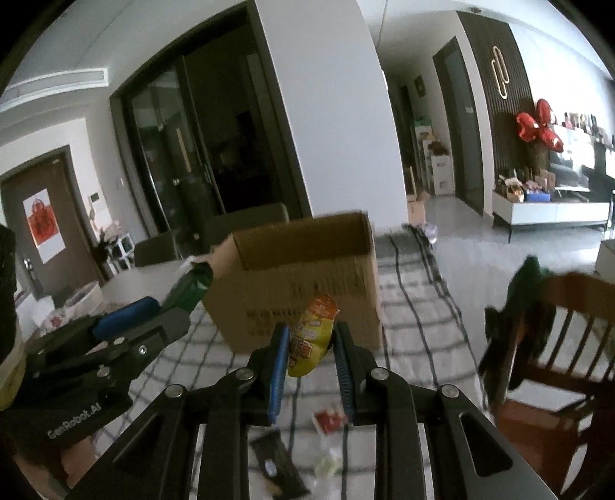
Query: Compared with the spot at pixel <201, 136>, is the spot at pixel <148, 289> farther from the camera? Return a boolean.
Result: false
Query: Compared with the spot at pixel <158, 358>, is the spot at pixel <327, 165> farther from the camera? Return a boolean.
Result: true
Query: Compared with the spot at pixel <306, 287>, is the spot at pixel <252, 87> farther from the camera? Return a boolean.
Result: true
Query: How far into the scene is the spot at pixel <330, 422>, counting from the camera?
Result: about 0.211 meters
Query: In the actual world, the spot at pixel <252, 87> is how far from the spot at pixel <201, 136>?
Result: about 0.510 meters
Query: Could you tell me how far apart the spot at pixel <327, 165> and the spot at pixel <158, 358> really are?
Result: about 1.260 meters
Query: Roughly how far is the spot at pixel <148, 289> from the spot at pixel <306, 287> in the actual scene?
Result: about 0.729 meters
